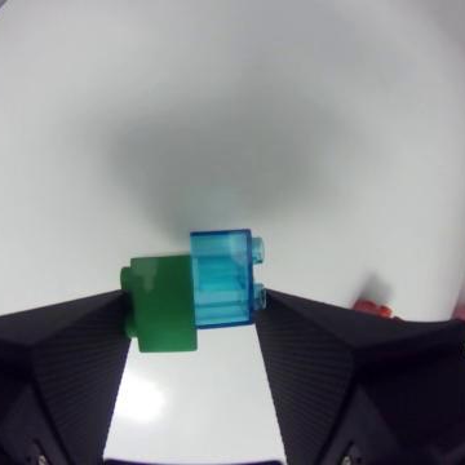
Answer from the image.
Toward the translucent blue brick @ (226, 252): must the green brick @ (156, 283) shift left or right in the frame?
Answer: right
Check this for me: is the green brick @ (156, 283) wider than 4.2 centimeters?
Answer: no
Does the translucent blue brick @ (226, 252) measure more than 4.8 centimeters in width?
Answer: no
